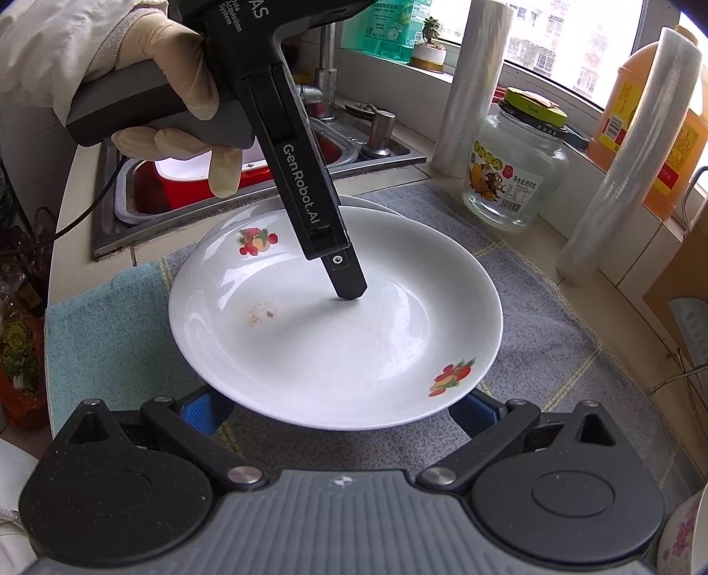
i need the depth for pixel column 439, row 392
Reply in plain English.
11.8 cm or so.
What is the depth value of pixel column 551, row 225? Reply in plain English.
It's about 36.6 cm away.
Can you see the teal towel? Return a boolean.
True
